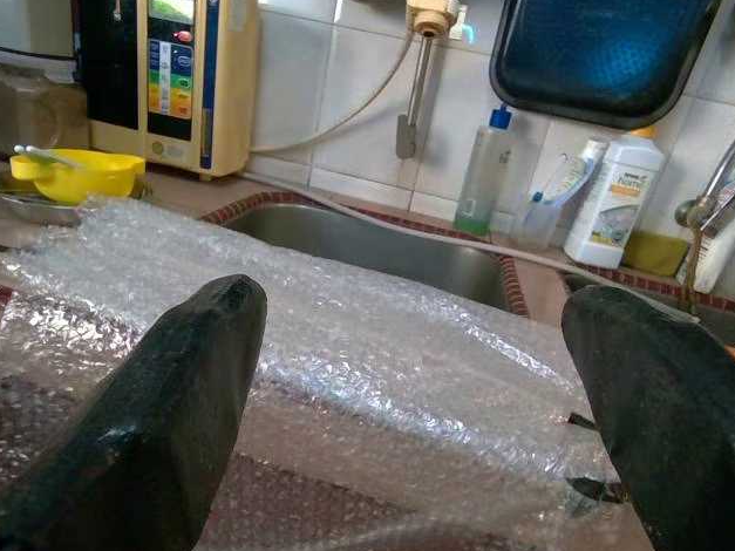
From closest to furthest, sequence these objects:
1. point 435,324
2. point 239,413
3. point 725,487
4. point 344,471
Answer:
point 725,487
point 239,413
point 344,471
point 435,324

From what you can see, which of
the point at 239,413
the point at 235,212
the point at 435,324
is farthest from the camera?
the point at 235,212

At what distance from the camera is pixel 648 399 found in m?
0.074

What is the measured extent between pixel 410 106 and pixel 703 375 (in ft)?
2.400

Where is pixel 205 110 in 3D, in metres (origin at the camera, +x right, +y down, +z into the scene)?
(-0.236, -0.240, 0.674)

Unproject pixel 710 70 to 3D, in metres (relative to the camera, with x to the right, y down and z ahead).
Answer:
(0.491, -0.292, 0.662)

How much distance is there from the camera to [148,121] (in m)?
0.691

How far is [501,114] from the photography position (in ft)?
2.275

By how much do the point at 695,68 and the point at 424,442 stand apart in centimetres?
69.7

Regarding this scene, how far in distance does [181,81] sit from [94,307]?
44.6 centimetres

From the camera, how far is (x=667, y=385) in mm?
69

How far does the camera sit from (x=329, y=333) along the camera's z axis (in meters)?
0.348

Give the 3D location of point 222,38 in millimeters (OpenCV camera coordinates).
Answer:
(-202, -328, 638)

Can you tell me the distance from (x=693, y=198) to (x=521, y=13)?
0.387 m

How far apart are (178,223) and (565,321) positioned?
1.380ft

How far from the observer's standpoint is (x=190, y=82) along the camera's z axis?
66.3 centimetres

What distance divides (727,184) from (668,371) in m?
0.778

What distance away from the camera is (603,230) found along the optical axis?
0.693 m

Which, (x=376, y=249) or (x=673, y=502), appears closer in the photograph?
(x=673, y=502)

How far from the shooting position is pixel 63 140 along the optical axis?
662mm

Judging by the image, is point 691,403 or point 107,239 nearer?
point 691,403

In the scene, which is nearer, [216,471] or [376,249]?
[216,471]

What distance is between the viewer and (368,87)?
77.4 centimetres
